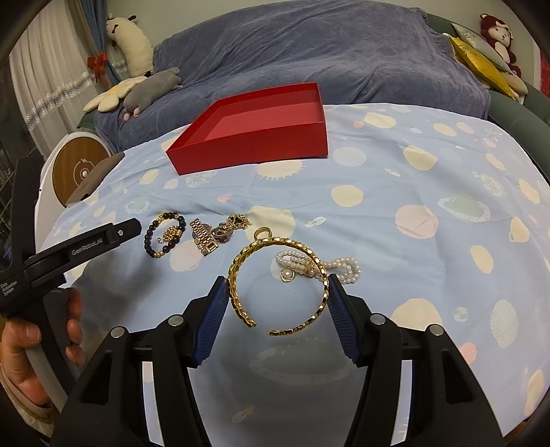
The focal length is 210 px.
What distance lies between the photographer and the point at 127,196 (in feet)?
1.05

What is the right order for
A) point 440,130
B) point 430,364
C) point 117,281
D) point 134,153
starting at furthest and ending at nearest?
point 134,153, point 440,130, point 117,281, point 430,364

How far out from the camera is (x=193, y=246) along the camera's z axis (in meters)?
0.21

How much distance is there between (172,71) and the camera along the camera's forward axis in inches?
39.88

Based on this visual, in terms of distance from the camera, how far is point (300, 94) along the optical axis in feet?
1.31

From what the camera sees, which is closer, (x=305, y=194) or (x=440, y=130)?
(x=305, y=194)

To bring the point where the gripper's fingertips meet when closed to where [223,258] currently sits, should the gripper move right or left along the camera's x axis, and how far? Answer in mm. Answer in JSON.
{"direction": "left", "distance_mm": 49}

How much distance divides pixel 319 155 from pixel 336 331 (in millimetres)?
213

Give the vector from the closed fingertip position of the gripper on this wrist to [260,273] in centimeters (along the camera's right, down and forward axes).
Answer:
(-1.3, 0.6, 4.6)

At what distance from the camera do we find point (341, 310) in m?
0.09

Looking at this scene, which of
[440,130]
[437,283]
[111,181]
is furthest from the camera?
[111,181]

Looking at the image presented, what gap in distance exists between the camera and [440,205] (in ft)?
0.58

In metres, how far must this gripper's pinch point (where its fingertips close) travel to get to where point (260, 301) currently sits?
0.04

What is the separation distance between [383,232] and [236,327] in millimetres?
150

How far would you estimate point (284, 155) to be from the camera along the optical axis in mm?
273

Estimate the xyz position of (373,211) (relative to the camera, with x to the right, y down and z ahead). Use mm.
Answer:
(97, -12, 194)

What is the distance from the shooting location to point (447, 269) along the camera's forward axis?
0.443 feet

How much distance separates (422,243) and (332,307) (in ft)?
0.39

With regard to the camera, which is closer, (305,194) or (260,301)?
(260,301)

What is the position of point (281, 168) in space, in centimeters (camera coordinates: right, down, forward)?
(0.7, -7.0, 26.6)

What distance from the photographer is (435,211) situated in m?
0.17

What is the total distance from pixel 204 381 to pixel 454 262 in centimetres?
22.9

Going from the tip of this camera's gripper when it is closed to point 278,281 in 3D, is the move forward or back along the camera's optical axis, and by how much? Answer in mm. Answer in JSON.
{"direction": "forward", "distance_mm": 38}

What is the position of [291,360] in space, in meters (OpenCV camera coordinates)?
(0.011, 0.094, 0.123)

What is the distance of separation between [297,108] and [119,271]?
16.96 inches

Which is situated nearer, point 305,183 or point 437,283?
point 437,283

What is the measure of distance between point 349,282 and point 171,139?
491mm
